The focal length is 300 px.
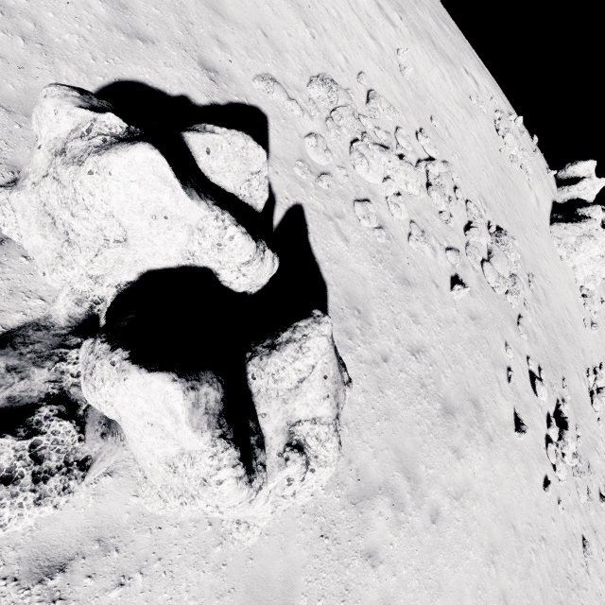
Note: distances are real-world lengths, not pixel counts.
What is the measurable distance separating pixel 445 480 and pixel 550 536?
7.50 metres

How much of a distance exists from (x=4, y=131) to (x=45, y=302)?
265 cm

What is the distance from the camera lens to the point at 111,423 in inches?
155

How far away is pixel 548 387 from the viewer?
1485 cm

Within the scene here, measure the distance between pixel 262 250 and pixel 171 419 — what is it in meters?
2.55

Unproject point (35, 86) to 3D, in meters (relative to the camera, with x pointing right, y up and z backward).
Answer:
(-4.32, 3.49, -4.89)

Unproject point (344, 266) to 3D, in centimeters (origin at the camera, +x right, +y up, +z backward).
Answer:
(114, 99, -823)

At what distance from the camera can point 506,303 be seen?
13891 mm

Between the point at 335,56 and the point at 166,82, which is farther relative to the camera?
the point at 335,56

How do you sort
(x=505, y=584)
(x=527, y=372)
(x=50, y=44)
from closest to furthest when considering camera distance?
(x=50, y=44) → (x=505, y=584) → (x=527, y=372)

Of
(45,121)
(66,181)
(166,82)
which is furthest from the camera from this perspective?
(166,82)

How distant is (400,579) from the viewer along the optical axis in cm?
660

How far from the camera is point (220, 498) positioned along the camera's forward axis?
3105 millimetres

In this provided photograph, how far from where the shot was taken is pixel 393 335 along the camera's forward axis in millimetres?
8664

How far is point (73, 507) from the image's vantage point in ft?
12.3

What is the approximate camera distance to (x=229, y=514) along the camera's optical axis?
3504mm

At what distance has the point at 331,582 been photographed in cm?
561

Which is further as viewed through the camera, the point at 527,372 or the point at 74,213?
the point at 527,372

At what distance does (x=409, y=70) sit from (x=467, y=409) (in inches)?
567

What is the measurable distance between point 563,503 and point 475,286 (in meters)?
10.1

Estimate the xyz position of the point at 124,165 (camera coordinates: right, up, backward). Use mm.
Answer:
(-1798, 1379, -3053)

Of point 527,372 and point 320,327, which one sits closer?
point 320,327

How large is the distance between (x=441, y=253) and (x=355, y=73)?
301 inches
